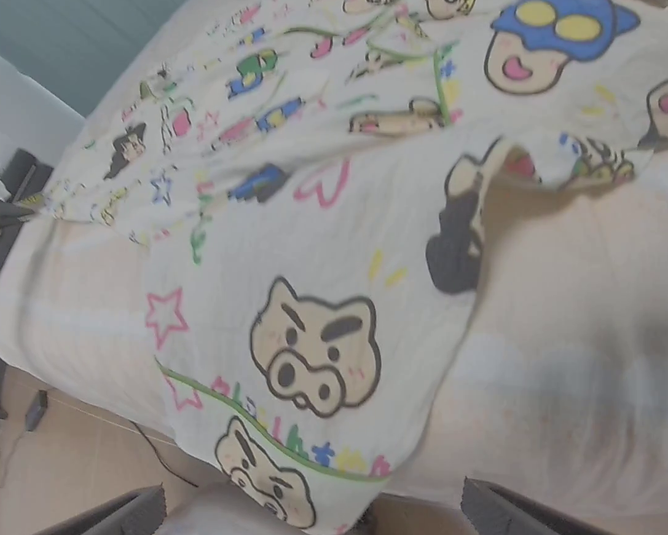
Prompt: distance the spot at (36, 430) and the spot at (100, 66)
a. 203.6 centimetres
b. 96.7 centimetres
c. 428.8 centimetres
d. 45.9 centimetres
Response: a. 203.6 centimetres

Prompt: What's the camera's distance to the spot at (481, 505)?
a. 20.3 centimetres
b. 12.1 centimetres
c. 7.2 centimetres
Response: c. 7.2 centimetres

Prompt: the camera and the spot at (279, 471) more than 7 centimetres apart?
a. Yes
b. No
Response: a. Yes

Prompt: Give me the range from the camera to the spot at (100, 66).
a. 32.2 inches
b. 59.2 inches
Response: b. 59.2 inches

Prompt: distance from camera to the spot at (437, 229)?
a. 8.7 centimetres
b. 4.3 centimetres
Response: a. 8.7 centimetres

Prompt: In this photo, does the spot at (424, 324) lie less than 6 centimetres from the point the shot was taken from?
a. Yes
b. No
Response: b. No

